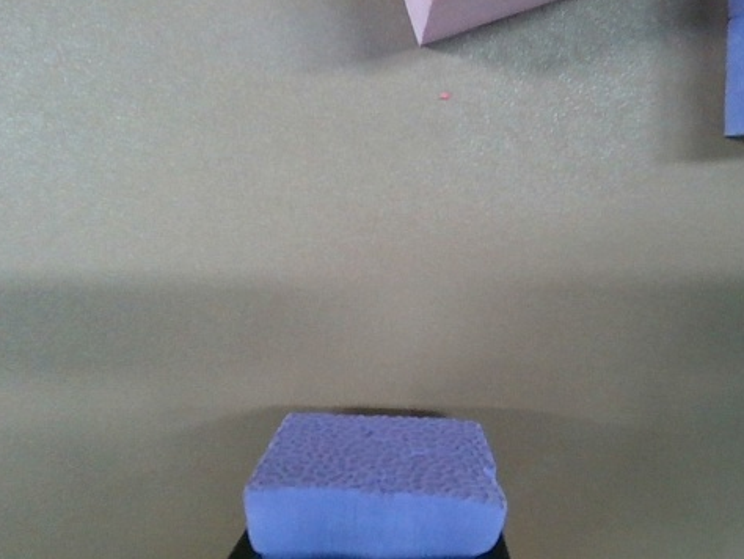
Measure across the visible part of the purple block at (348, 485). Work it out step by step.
True size ≈ 5.5 cm
Opposite edges: (247, 485), (498, 485)
Apparent size = 498 − 247 = 251 px
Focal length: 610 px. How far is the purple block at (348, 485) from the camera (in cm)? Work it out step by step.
Depth = focal length × true size / apparent size = 610 × 5.5 / 251 = 13.4 cm
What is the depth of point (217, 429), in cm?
20.9
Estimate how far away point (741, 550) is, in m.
0.233
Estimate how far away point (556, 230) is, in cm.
20.1
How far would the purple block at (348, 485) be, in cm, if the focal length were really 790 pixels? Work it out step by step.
Depth = focal length × true size / apparent size = 790 × 5.5 / 251 = 17.3 cm
